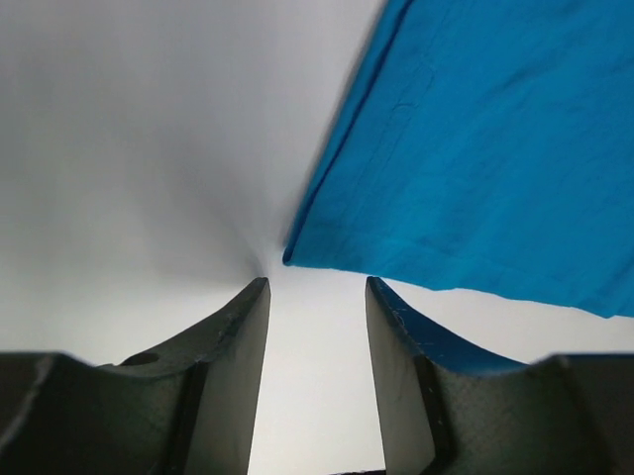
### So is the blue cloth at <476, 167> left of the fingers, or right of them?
I'm going with right.

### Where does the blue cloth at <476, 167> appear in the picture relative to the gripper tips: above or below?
The blue cloth at <476, 167> appears above the gripper tips in the picture.

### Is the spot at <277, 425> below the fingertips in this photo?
Yep.

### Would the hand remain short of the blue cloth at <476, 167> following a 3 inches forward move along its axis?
Nope.

